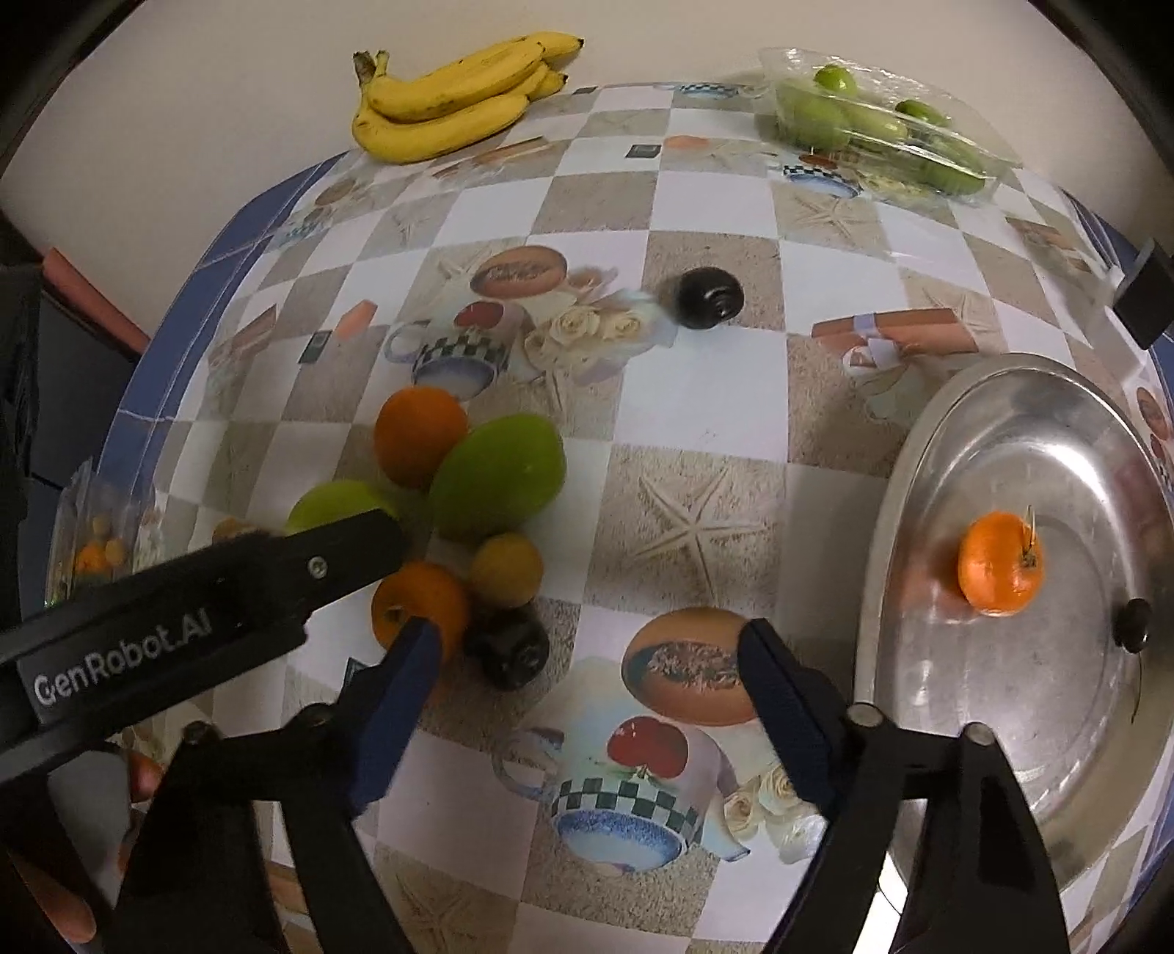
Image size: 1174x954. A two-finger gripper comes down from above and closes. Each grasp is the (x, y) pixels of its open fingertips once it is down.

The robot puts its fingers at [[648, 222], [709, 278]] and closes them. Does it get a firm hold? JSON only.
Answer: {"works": false, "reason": "finger_hits_object"}

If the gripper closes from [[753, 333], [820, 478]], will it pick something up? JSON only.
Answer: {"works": false, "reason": "misses"}

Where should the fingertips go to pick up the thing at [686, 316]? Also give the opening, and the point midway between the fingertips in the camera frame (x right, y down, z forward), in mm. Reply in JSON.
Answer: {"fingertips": [[652, 305], [768, 313]], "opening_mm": 50, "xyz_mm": [53, -83, 172]}

